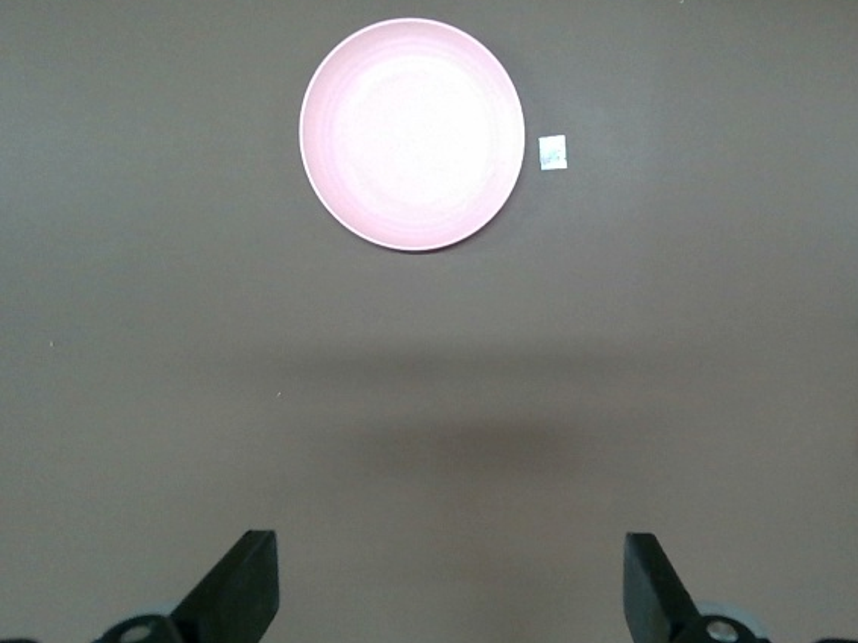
(1) Say whether the small white tag at (554,153) is less than 700 millimeters from the pincer tips.
Solution: Yes
(2) Say whether the pink plate at (413,131) is less than 900 millimeters from the pincer tips.
Solution: Yes
